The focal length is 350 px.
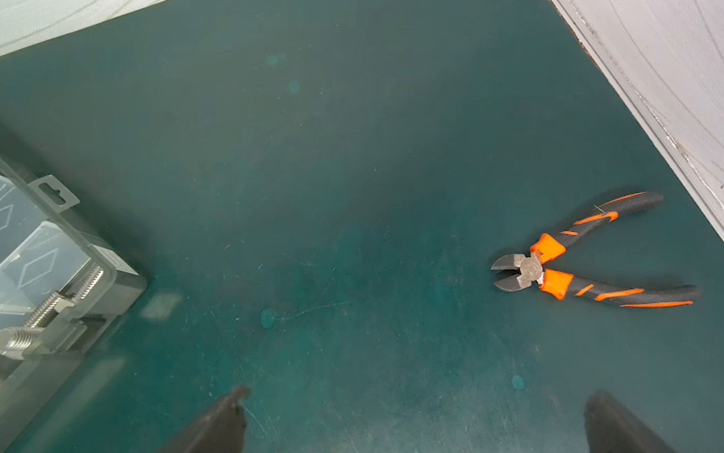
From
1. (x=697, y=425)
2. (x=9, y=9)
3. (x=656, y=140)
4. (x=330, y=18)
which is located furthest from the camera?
(x=9, y=9)

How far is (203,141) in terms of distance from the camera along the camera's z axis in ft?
1.270

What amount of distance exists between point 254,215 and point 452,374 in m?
0.223

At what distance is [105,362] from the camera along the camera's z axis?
337 millimetres

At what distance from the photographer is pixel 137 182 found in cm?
38.6

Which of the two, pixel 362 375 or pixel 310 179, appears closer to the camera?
pixel 362 375

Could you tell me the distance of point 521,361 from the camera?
270 mm

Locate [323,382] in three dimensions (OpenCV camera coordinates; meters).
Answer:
(-0.028, 0.118, 0.296)

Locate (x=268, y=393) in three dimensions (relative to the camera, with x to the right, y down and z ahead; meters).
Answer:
(-0.072, 0.125, 0.302)

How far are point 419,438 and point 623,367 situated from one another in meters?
0.168

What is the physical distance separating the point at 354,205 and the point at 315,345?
0.394ft

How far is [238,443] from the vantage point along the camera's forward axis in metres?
0.098

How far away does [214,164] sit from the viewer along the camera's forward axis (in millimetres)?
377

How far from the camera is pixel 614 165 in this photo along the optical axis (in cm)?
29.9

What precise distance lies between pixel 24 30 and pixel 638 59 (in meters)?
0.704

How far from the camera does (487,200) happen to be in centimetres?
31.3

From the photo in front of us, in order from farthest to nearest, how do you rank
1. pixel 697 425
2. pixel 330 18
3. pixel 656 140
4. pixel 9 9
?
1. pixel 9 9
2. pixel 330 18
3. pixel 656 140
4. pixel 697 425

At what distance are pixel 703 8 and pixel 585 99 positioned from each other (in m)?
0.113

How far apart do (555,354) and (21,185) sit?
45.7 centimetres

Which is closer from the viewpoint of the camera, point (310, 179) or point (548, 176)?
point (548, 176)

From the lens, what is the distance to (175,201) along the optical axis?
1.218ft

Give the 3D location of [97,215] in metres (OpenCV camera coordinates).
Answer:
(-0.251, -0.011, 0.383)

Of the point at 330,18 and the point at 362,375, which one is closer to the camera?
the point at 362,375
